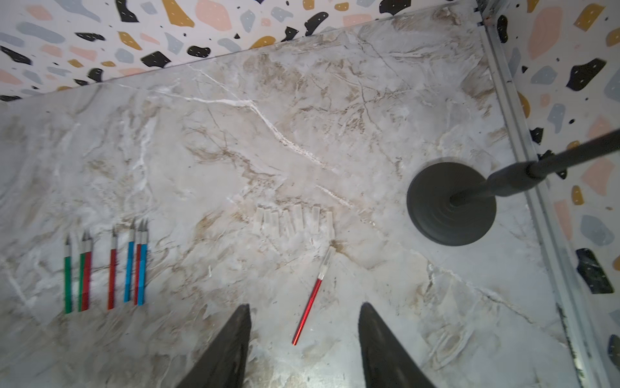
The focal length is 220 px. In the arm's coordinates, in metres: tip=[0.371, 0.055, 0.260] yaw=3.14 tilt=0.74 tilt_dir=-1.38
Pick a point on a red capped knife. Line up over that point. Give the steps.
Red capped knife: pixel (315, 289)
Where the gripper would land: (334, 272)
Offset right in the picture ≈ -0.029 m
Offset up in the picture ≈ -0.023 m
Picture right, in the arm's axes = (cos(yaw), sin(yaw)) = (cos(3.14), sin(3.14)) = (-1.000, 0.002)
Picture up, in the arm's axes = (-sin(yaw), cos(yaw)) = (-0.002, -1.000)
Move = offset right * picture right + offset up * picture up = -0.029 * (-1.000, 0.002) + (-0.023) * (-0.002, -1.000) = (0.029, 0.023) m
Goal = tip + move = (0.371, 0.055) + (0.029, 0.023) = (0.400, 0.078) m
Distance to move = sqrt(0.029^2 + 0.023^2) = 0.037 m
Lined up to begin with (within 0.02 m)? 0.037 >= 0.02, so no
